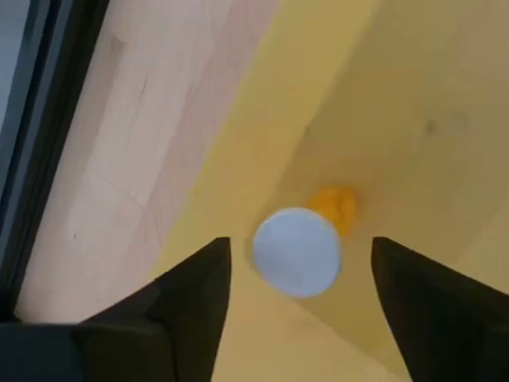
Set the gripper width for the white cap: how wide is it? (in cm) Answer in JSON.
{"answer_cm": 2.6}

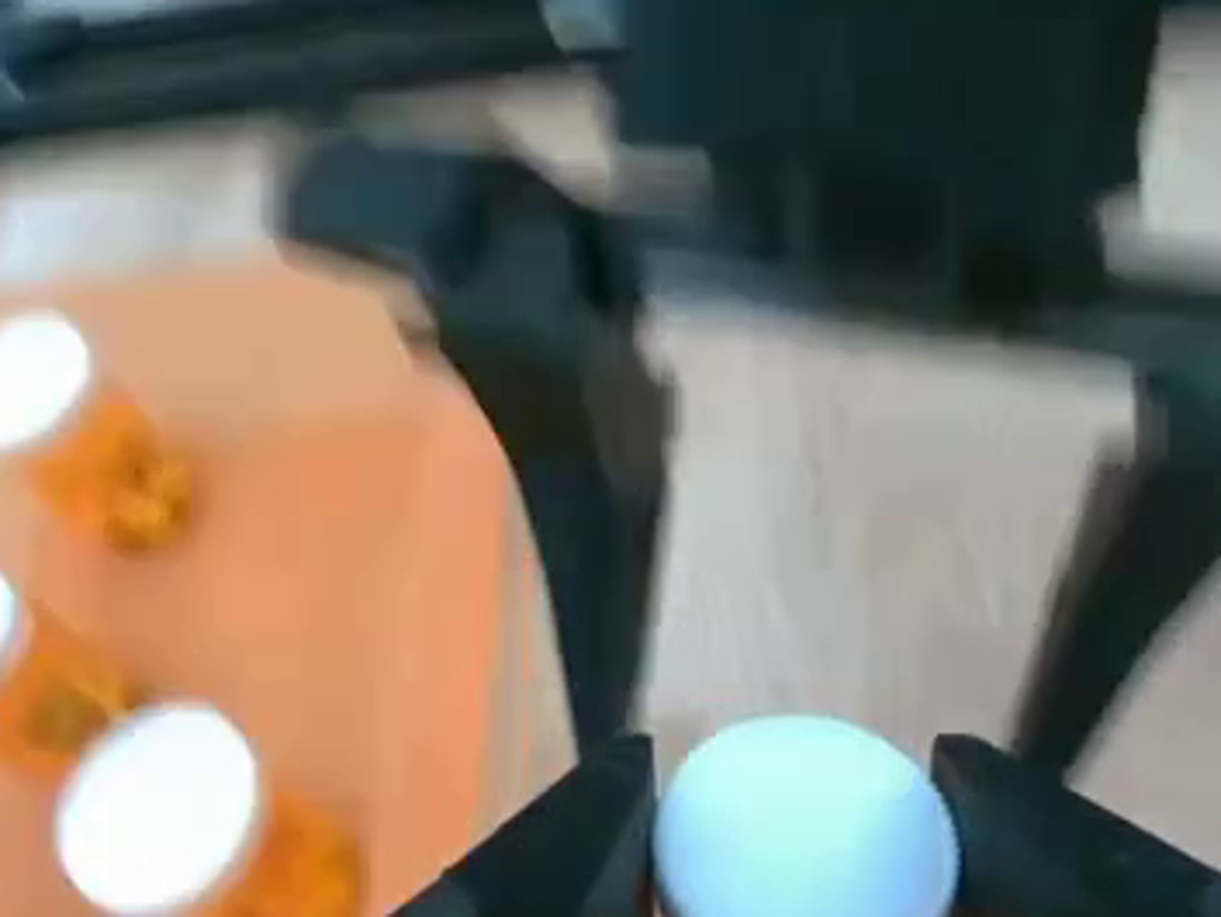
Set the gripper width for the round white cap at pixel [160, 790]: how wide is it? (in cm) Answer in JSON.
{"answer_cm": 4.5}

